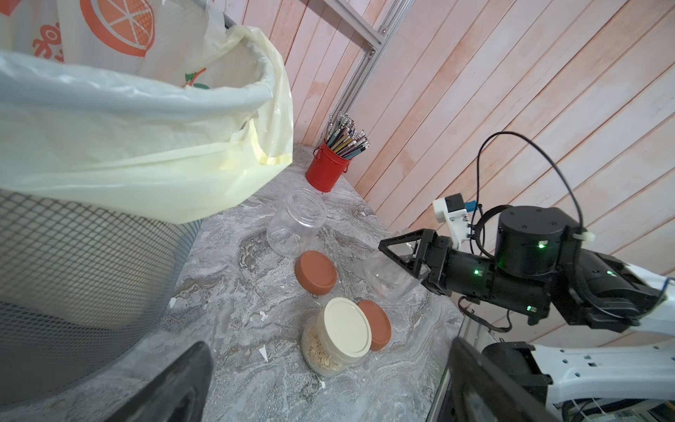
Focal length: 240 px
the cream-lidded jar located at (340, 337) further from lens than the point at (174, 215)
Yes.
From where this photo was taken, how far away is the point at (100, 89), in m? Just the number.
0.065
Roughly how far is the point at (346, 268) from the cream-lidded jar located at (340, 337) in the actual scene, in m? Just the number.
0.214
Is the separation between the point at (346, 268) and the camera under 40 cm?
No.
